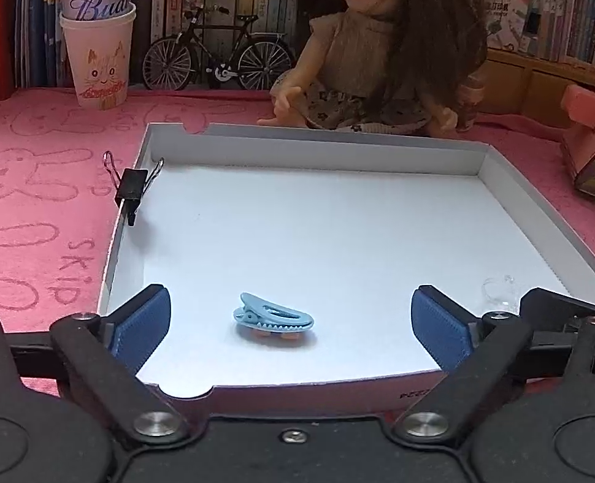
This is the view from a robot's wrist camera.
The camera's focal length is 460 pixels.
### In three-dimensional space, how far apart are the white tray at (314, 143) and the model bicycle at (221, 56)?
It comes to 19.8 cm.

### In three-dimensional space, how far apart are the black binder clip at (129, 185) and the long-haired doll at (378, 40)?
It comes to 27.3 cm.

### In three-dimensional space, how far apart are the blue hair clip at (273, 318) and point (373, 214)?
It comes to 14.0 cm.

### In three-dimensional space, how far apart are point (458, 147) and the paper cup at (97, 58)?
It comes to 34.6 cm.

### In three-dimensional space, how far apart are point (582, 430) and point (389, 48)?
It comes to 40.1 cm.

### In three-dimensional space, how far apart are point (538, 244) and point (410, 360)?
It comes to 16.9 cm.

